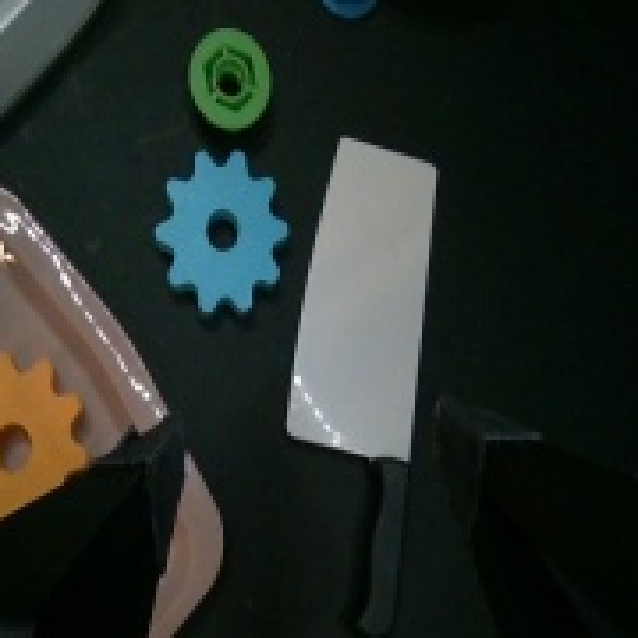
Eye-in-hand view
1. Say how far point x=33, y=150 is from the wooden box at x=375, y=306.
not in view
2. Locate the blue gear with one point.
x=225, y=228
